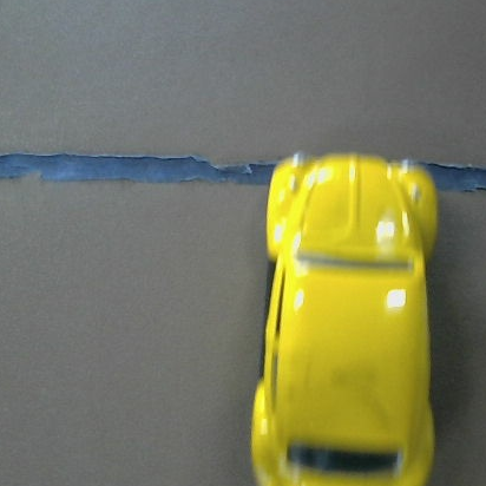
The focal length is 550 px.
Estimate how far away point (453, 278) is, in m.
0.167
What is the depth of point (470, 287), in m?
0.166
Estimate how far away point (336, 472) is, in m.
0.129
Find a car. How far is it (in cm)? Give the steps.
Location: (348, 327)
Edges: (265, 328), (429, 330)
Apparent span = √((429 - 265)² + (330 - 328)²) = 164 px
Actual span ≈ 4.0 cm
Distance = focal length · actual span / apparent span = 550 · 4.0 / 164 = 13.4 cm
